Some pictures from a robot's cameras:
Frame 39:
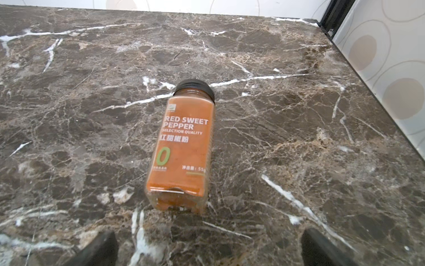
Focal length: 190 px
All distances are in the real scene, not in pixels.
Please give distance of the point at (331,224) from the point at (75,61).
Around 332 millimetres
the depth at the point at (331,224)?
Around 161 millimetres
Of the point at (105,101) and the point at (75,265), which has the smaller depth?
The point at (75,265)
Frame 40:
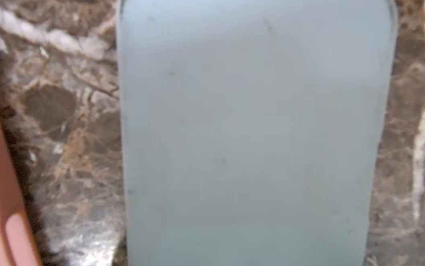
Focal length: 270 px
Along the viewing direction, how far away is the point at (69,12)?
Around 83 millimetres
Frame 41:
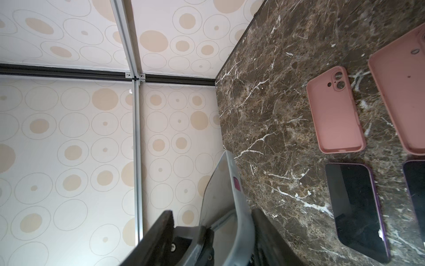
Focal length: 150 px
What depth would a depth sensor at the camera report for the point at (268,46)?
Around 447 millimetres
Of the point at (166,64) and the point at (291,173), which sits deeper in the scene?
The point at (166,64)
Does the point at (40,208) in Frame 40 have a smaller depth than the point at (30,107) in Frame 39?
Yes
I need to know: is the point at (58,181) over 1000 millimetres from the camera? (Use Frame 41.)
No
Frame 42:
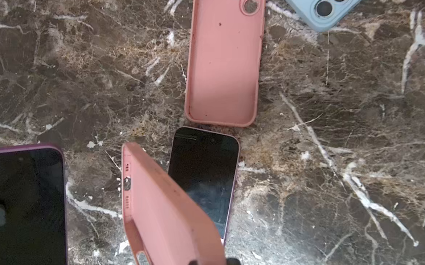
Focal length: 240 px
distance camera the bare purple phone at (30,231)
Around 204 millimetres
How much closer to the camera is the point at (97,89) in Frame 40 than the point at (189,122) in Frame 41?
733 millimetres
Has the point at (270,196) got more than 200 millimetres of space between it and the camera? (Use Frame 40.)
No
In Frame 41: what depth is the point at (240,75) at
Around 600 millimetres
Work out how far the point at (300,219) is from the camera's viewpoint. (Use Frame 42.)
Around 233 millimetres
